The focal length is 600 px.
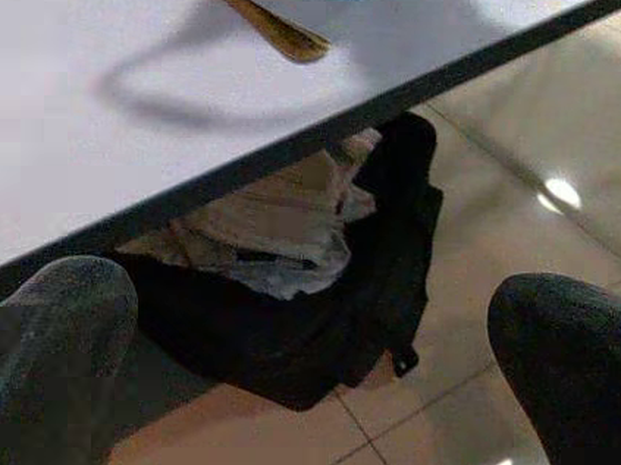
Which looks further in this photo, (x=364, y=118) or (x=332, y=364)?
(x=332, y=364)

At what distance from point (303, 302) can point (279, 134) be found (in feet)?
2.019

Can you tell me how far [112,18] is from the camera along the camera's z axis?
0.891ft

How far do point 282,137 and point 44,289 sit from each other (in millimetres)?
151

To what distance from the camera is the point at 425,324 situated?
0.960 meters

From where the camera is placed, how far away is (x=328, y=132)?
23.1 cm

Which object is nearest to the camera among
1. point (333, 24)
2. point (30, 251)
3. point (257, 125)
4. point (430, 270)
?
point (30, 251)

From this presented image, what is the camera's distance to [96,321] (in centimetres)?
8.2

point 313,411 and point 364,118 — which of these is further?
point 313,411

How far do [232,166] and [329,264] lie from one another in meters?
0.621

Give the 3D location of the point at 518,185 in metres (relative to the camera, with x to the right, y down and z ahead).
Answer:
(0.386, -0.087, 1.142)

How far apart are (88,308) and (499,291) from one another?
6.6 cm

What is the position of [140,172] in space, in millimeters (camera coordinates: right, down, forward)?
(-61, -21, 210)

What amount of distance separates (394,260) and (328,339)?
15.3cm

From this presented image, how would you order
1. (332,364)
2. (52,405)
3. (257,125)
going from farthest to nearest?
1. (332,364)
2. (257,125)
3. (52,405)

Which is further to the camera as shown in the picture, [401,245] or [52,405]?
[401,245]

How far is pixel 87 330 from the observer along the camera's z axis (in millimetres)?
79

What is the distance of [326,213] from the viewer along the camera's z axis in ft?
2.731

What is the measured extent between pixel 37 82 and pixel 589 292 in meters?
0.230

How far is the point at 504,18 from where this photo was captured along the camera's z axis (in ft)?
0.885

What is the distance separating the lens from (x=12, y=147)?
0.711 ft

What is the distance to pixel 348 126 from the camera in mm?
236

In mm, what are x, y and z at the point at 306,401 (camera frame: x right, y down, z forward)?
(-7, 247, 870)
